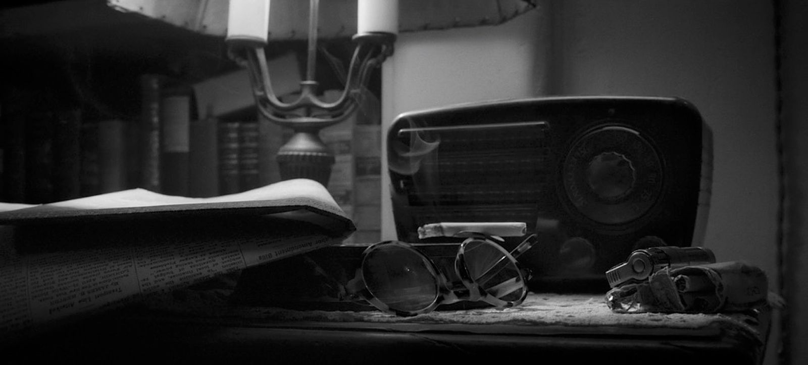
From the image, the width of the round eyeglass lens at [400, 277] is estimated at 5.4 cm.
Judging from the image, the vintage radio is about 26.2 cm long.
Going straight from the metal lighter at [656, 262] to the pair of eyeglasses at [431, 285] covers 15.3 cm.
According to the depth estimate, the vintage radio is 85.9 cm from the camera.
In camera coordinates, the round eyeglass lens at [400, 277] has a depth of 69.6 cm.
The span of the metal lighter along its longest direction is 7.3 cm.
